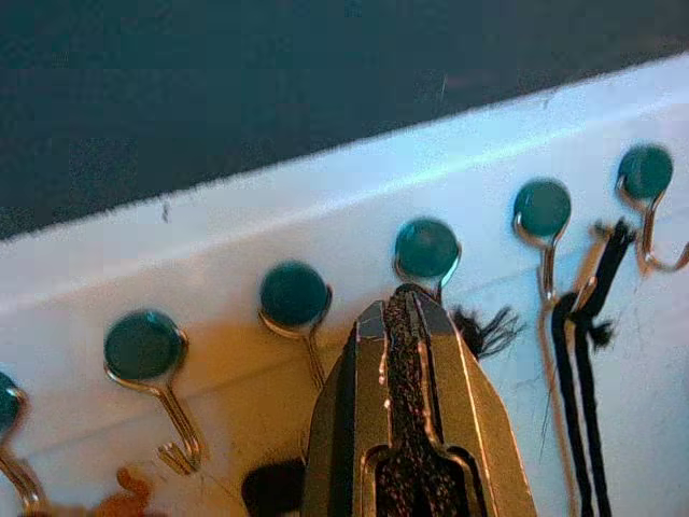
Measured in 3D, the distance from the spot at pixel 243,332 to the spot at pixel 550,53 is 12.3 centimeters.
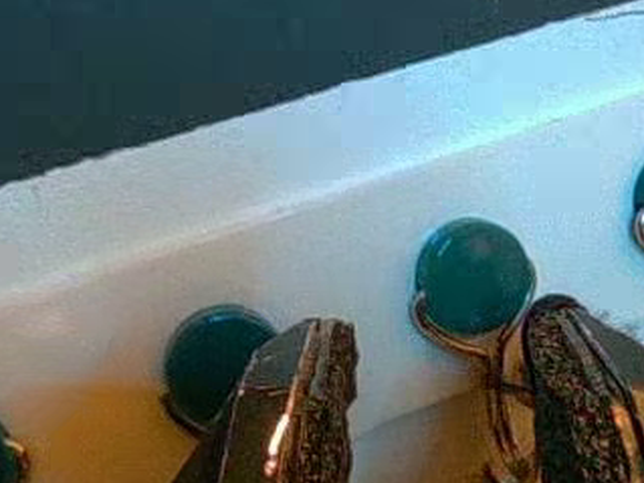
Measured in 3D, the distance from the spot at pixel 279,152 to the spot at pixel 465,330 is 4.0 centimeters.
